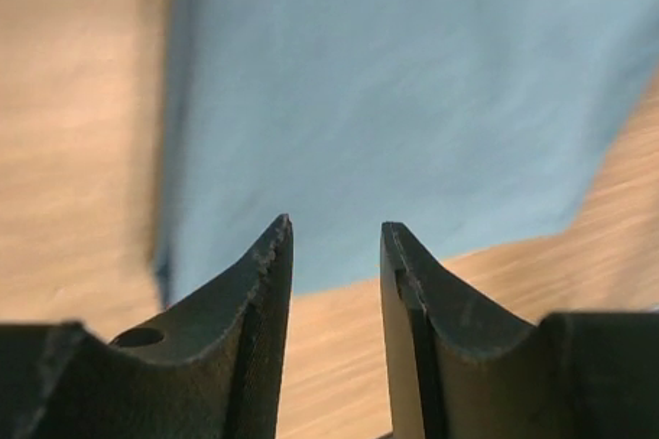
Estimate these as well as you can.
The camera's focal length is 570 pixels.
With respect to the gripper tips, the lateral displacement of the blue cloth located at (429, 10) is 0.039m right.
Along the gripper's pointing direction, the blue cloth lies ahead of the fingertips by 0.131m.
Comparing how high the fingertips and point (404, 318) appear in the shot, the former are higher.
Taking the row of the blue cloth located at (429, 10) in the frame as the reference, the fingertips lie below it.
